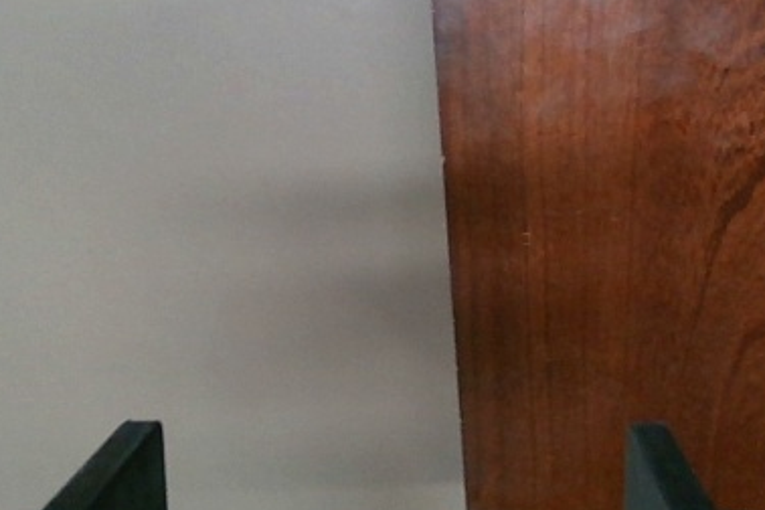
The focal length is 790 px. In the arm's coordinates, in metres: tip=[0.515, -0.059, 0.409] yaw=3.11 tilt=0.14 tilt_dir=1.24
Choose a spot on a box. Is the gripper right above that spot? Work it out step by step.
Box: at (723, 227)
Going straight down, the gripper lands at: (441, 188)
Offset right in the image ≈ 0.131 m
Offset up in the image ≈ -0.022 m
Image right, in the arm's axes = (cos(yaw), sin(yaw)) = (cos(3.11), sin(3.11)) = (-1.000, 0.032)
Image up, in the arm's axes = (-sin(yaw), cos(yaw)) = (-0.032, -1.000)
Move = offset right * image right + offset up * image up = 0.131 * (-1.000, 0.032) + (-0.022) * (-0.032, -1.000) = (-0.130, 0.026) m
Goal = tip + move = (0.515, -0.059) + (-0.130, 0.026) = (0.385, -0.033) m
Distance to move = sqrt((-0.130)^2 + 0.026^2) = 0.133 m
Lined up (within 0.02 m)? 0.133 >= 0.02, so no
